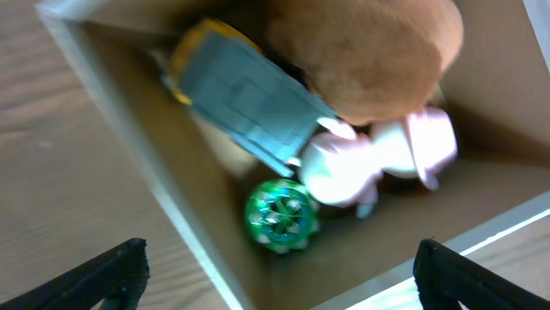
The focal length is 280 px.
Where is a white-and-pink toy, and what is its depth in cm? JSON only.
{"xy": [407, 150], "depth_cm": 17.0}
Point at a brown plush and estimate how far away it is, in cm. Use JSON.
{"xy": [373, 48], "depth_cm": 12.8}
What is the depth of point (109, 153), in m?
0.23
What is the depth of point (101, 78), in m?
0.12
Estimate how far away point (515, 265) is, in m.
0.24
